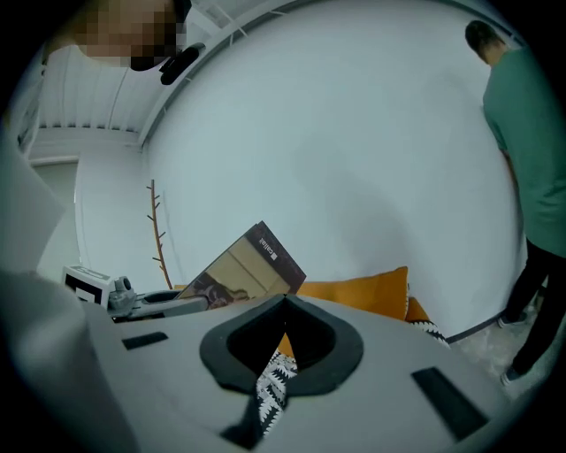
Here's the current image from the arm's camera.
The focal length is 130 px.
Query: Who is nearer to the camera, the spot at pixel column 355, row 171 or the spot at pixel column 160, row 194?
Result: the spot at pixel column 355, row 171
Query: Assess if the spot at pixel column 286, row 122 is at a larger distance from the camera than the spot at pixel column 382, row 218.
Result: yes
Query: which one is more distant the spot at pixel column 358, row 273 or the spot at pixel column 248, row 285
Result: the spot at pixel column 358, row 273
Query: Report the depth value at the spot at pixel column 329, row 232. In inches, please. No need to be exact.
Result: about 22 inches
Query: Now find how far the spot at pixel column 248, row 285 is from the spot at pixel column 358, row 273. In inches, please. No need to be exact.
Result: about 20 inches
